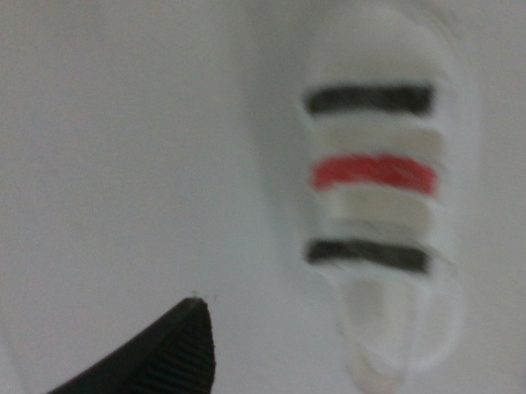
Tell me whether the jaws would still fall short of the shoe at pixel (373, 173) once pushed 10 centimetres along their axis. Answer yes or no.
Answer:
no
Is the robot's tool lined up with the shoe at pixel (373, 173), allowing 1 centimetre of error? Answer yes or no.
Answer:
no
